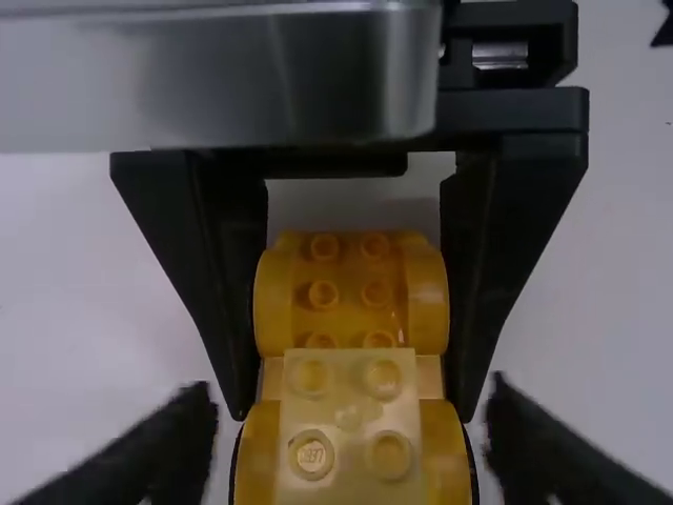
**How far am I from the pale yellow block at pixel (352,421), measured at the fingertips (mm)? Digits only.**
4

